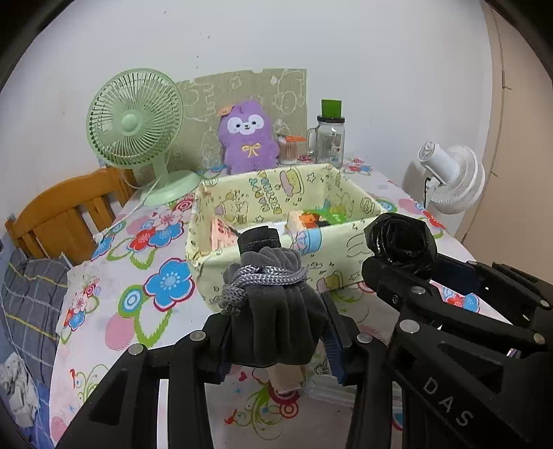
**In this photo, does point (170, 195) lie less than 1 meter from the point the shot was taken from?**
Yep

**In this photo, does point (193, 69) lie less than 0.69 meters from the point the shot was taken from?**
Yep

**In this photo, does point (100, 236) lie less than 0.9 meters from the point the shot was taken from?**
Yep

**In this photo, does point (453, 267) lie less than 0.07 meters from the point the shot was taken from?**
Nope

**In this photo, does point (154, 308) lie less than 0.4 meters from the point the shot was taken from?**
Yep

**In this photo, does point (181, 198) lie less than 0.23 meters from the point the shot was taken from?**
Nope

